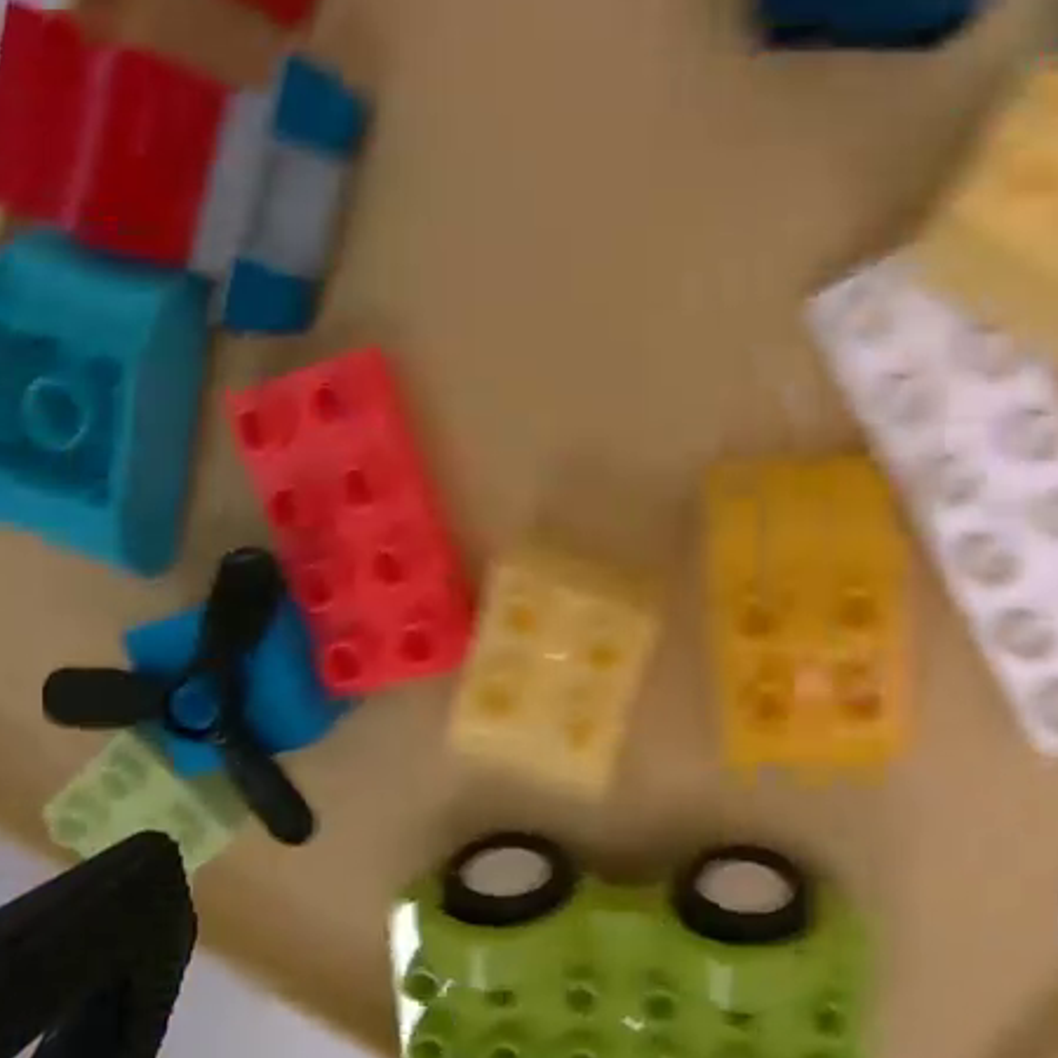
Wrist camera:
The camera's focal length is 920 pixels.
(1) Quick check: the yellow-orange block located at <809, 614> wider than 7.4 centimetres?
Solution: no
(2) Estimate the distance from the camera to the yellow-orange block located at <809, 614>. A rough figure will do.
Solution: 16 centimetres
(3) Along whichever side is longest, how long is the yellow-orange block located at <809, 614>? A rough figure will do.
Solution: 6 centimetres
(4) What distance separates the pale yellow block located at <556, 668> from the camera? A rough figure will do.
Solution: 17 centimetres
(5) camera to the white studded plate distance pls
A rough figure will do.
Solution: 16 centimetres
